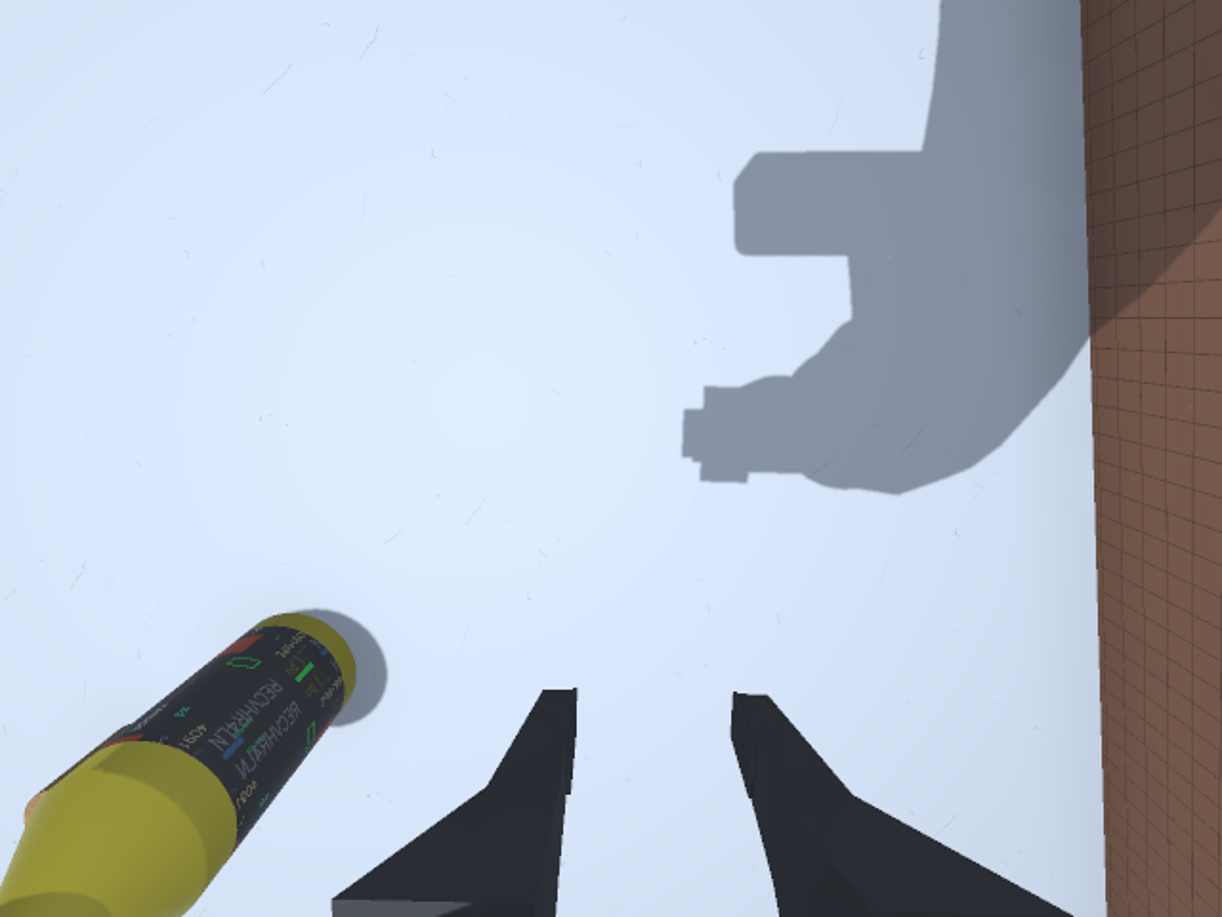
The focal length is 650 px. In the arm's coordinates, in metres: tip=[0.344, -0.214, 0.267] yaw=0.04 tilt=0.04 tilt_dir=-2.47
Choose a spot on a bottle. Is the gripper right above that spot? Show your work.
Bottle: at (182, 780)
Where the gripper would land: (643, 480)
Offset right in the picture ≈ -0.160 m
Offset up in the picture ≈ -0.086 m
Picture right, in the arm's axes = (cos(yaw), sin(yaw)) = (cos(0.04), sin(0.04)) = (0.999, 0.040)
Picture up, in the arm's axes = (-sin(yaw), cos(yaw)) = (-0.040, 0.999)
Move = offset right * picture right + offset up * picture up = -0.160 * (0.999, 0.040) + (-0.086) * (-0.040, 0.999) = (-0.156, -0.092) m
New position = tip + move = (0.344, -0.214) + (-0.156, -0.092) = (0.188, -0.306) m
Length of the move = sqrt((-0.156)^2 + (-0.092)^2) = 0.181 m
Lined up (within 0.02 m)? 0.181 >= 0.02, so no
